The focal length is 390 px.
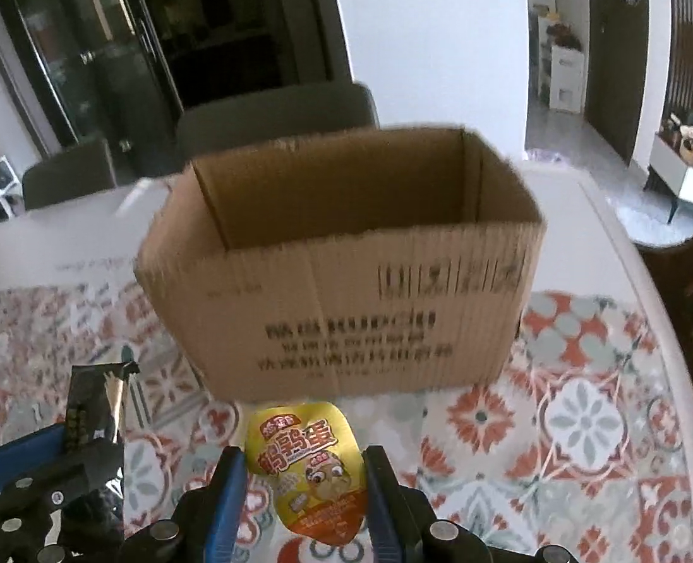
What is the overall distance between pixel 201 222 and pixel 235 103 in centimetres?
43.0

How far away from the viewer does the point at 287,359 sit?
254 millimetres

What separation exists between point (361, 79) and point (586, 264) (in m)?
1.070

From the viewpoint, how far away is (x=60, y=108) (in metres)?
1.394

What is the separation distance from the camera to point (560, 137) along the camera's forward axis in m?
2.425

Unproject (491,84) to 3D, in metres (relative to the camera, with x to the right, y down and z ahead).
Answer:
(0.498, -0.680, 1.138)

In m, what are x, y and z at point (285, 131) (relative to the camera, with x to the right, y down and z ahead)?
(-0.098, -0.262, 0.635)

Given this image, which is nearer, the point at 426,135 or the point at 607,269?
the point at 426,135

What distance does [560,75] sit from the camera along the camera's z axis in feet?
8.578

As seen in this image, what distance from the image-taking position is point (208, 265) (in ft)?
0.635

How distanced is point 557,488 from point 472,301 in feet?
0.499

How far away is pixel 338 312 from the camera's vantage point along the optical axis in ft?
0.730

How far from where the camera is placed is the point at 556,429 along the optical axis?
0.829ft

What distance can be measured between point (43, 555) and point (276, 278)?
0.169 m

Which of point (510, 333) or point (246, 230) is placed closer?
point (510, 333)

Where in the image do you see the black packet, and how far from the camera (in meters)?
(95, 398), 0.129 meters

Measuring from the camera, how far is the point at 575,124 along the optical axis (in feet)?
8.679

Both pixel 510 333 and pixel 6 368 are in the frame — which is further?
pixel 6 368

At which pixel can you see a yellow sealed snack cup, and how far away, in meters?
(307, 455), 0.100 meters

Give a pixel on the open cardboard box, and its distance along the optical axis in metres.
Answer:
[348,309], 0.222 metres
